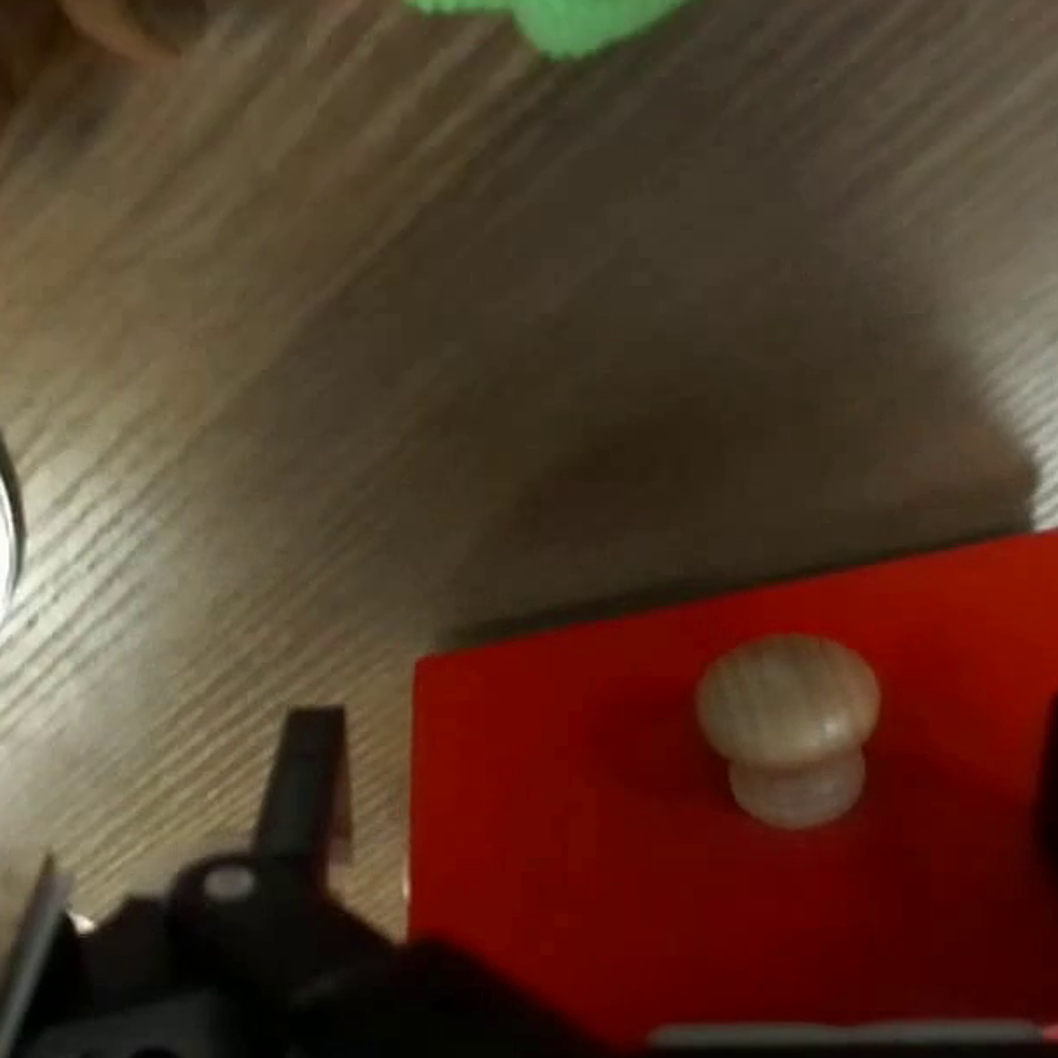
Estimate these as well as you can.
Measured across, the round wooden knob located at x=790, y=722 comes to 2.3 cm.
